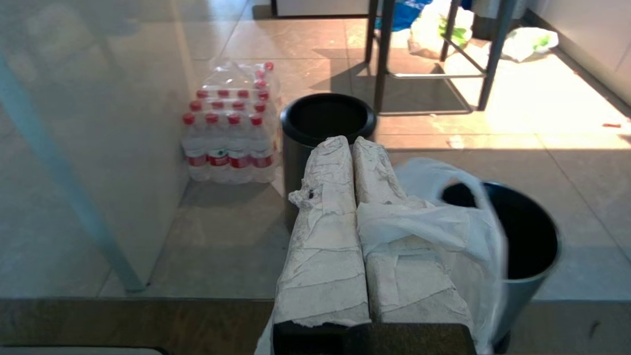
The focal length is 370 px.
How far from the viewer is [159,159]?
2.953ft

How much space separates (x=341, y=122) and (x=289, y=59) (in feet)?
3.21

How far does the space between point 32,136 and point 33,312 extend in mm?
475

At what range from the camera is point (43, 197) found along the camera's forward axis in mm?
1060

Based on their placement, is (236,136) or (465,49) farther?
(465,49)

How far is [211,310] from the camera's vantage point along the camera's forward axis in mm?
794

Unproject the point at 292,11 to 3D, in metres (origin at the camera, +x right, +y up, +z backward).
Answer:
(-0.135, 0.955, -2.108)

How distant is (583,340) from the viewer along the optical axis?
0.74 metres

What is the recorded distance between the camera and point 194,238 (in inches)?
36.92

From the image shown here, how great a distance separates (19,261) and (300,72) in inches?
46.27

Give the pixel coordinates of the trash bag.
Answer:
[464, 225]

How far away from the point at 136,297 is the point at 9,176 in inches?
26.89

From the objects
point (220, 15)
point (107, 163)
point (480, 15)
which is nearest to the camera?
point (107, 163)

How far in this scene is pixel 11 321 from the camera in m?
0.78

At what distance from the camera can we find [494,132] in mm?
1263

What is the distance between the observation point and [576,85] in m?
1.51

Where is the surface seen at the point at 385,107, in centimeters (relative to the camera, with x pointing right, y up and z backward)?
(26.3, 26.6, -139.5)

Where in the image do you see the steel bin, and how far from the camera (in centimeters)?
(527, 249), 62.2 centimeters

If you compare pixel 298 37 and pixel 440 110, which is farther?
pixel 298 37
